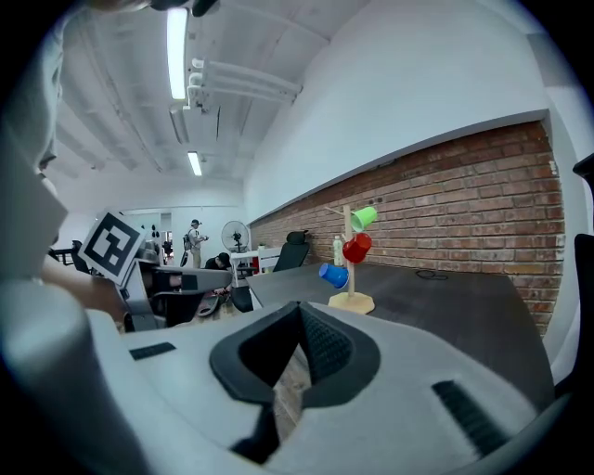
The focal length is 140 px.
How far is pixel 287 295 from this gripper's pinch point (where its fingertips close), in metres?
0.515

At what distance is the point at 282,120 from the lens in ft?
5.929

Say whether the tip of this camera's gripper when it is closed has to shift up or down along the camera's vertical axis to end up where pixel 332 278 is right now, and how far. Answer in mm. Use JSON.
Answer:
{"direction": "down", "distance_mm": 91}

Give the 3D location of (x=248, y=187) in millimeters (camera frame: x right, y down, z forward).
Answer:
(-1591, -1417, 4148)

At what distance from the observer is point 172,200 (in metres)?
3.714

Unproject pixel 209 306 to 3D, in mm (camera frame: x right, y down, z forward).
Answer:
(-1311, 1083, 1706)

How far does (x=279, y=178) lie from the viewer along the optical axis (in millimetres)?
1972

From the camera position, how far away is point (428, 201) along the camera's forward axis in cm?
60.3

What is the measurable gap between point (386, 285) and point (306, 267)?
1.985 ft

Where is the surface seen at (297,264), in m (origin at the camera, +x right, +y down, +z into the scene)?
(-0.014, 0.320, 1.370)

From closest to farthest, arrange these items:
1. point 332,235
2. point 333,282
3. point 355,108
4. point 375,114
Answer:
1. point 333,282
2. point 375,114
3. point 355,108
4. point 332,235

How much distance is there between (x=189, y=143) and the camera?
195.2cm

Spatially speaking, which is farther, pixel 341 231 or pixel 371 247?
pixel 341 231

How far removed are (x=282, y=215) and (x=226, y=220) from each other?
3.234 meters

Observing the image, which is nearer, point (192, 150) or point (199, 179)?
point (192, 150)

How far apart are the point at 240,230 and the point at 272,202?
2.519 metres

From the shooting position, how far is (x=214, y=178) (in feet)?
14.402

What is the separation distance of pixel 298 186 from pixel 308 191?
209mm

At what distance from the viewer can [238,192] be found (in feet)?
15.708

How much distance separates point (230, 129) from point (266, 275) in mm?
3014

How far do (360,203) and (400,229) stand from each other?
0.361m

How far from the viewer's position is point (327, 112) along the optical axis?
3.345 feet

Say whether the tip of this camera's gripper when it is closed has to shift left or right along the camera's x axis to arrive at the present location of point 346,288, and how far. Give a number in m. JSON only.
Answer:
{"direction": "right", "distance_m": 0.223}

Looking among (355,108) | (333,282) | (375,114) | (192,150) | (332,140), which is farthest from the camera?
(192,150)

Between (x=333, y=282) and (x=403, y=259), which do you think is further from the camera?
(x=403, y=259)

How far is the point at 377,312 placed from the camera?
1.205ft

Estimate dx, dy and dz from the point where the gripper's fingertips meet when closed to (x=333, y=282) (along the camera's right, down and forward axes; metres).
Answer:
(0.117, 0.105, 0.316)
